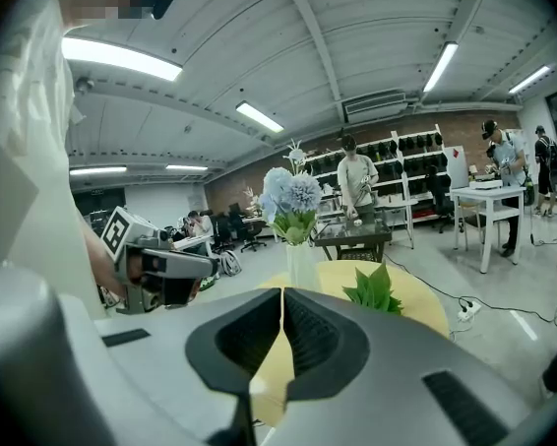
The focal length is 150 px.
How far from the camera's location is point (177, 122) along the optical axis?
2.10 meters

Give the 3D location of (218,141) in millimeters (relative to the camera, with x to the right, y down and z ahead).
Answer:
(-1516, -2036, 3318)

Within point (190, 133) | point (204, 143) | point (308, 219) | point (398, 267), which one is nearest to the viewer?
point (308, 219)

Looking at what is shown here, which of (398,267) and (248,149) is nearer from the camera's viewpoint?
(398,267)

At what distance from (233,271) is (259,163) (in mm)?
3378

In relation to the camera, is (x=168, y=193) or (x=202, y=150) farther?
(x=168, y=193)

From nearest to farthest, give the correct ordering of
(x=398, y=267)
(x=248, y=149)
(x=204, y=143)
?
(x=398, y=267) → (x=204, y=143) → (x=248, y=149)

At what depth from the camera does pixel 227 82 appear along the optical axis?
1564 mm

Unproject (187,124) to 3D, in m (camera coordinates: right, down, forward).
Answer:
(-1.764, -1.854, 2.274)

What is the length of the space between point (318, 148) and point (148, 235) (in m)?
4.08

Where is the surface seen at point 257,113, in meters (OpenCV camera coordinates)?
(-0.359, -1.758, 2.057)

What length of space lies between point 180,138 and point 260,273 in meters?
3.24

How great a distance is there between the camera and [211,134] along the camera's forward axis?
2.90 meters

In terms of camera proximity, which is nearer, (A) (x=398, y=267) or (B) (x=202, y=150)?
(A) (x=398, y=267)

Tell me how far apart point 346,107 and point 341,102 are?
156 millimetres

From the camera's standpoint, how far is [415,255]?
5.030 ft

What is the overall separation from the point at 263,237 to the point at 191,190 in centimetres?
326.6

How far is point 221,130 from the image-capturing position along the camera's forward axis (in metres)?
2.86

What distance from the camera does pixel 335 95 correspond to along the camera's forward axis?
6.495 ft

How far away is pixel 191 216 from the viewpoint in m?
2.82

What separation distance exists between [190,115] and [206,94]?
1.444 feet

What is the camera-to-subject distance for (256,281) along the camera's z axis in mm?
2180

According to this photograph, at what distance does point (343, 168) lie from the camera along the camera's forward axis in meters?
1.67
